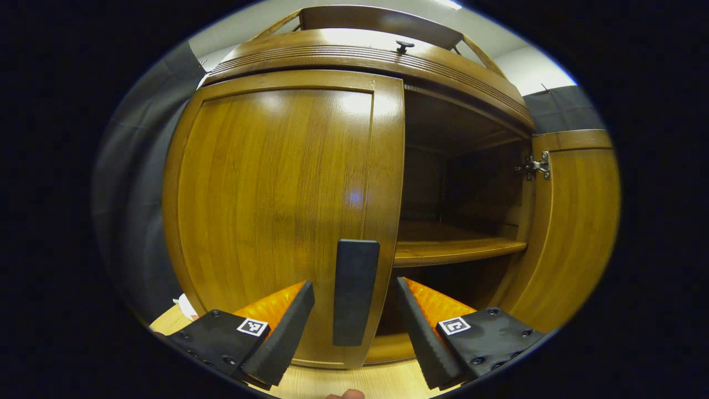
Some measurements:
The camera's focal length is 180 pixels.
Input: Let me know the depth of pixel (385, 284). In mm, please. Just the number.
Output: 165
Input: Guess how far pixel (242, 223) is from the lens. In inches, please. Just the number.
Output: 6.3
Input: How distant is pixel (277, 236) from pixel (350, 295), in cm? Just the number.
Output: 9.6
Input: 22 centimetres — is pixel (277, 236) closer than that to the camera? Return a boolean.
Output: true
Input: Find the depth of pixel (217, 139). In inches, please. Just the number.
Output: 5.8
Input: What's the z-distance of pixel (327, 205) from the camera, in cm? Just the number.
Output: 16.4
